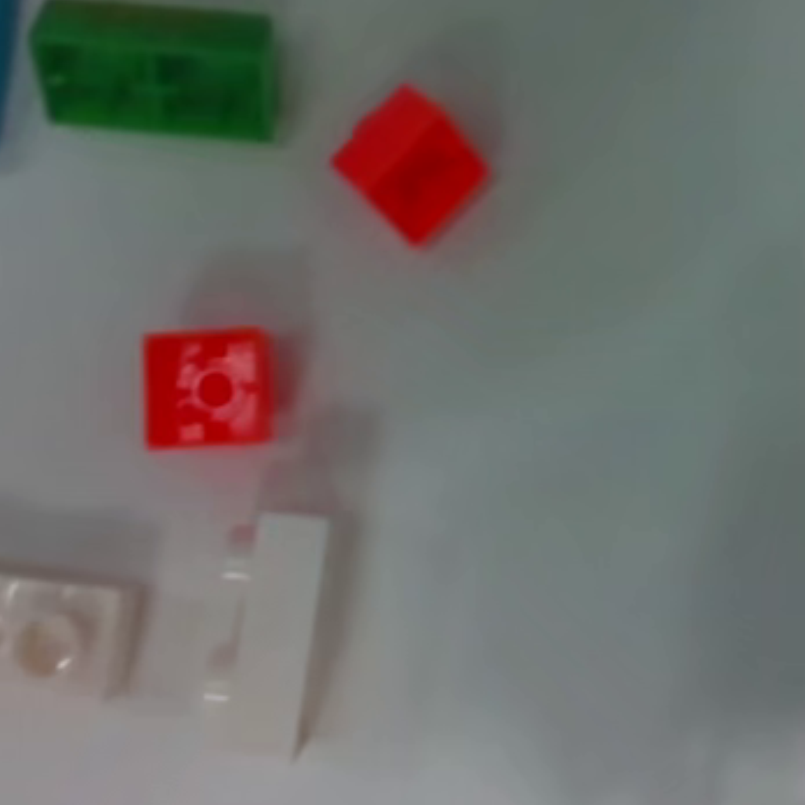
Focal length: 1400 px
In the real world, how long is the green block? Best guess, 3.3 centimetres.
camera to the green block distance pls 19.5 centimetres, roughly.
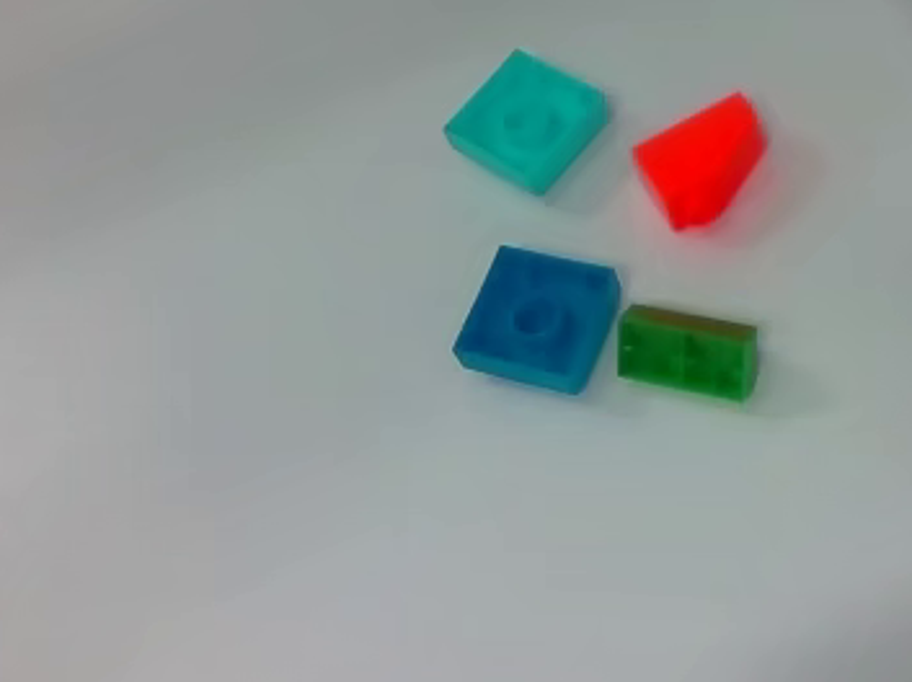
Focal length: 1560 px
In the real world, how long is the red block at pixel 696,164? Best guess, 3.3 centimetres.
camera to the blue block at pixel 541,313 distance pls 37.8 centimetres, roughly.
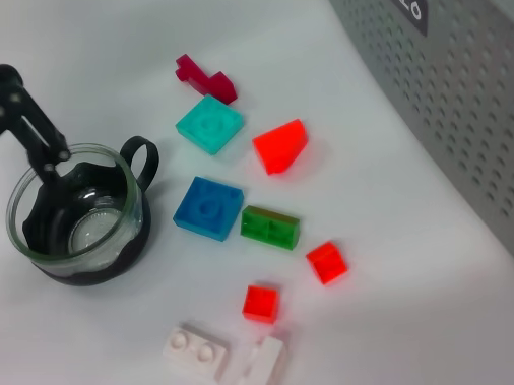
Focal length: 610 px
camera to the blue block at pixel 209,209 distance pls 35.8 centimetres, roughly.
